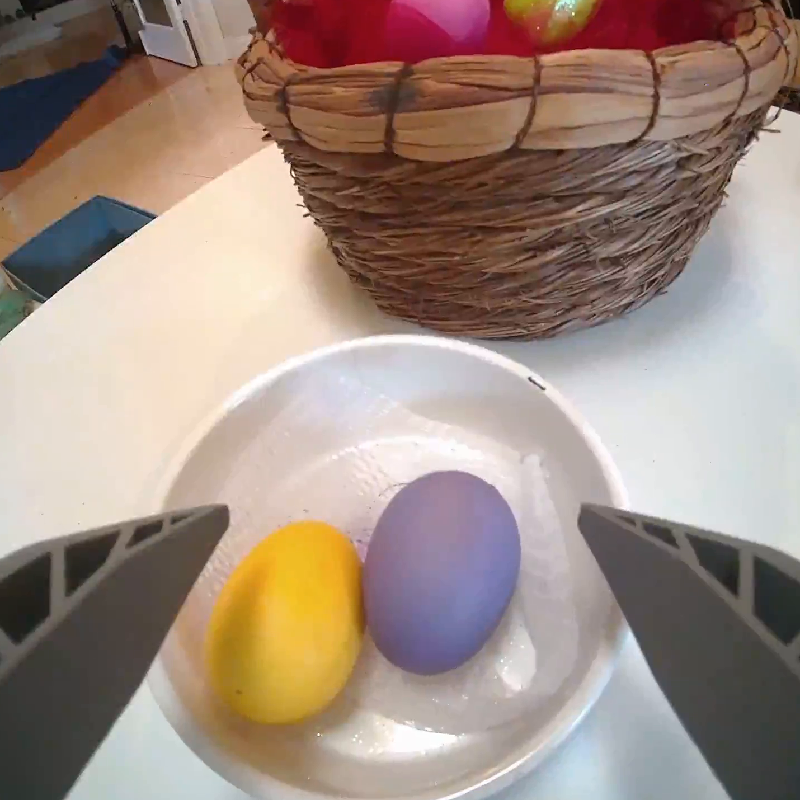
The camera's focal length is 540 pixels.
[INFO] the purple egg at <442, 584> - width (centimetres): 4
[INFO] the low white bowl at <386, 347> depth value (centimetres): 19
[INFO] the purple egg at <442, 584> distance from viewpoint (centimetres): 13
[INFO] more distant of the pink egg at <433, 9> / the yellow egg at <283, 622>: pink egg
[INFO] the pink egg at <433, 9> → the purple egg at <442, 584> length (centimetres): 19
